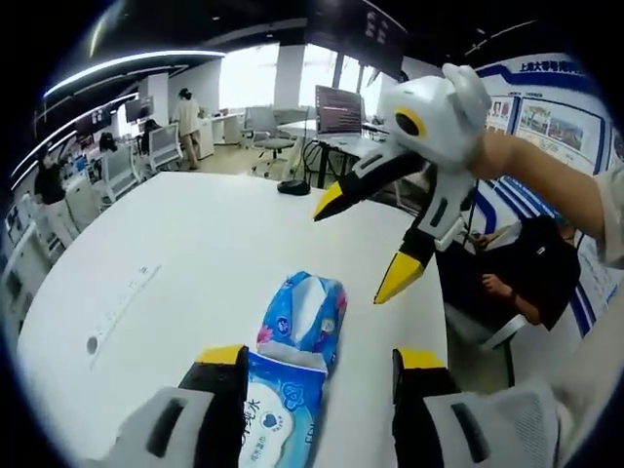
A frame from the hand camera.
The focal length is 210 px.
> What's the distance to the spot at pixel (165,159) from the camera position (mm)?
1841 mm.
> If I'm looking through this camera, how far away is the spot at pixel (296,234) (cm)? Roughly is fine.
45 cm.
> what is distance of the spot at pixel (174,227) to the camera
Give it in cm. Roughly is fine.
43 cm.
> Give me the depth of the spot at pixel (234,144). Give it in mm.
3573 mm.
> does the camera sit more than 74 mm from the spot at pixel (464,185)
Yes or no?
Yes.
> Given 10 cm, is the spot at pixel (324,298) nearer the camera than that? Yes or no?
No.
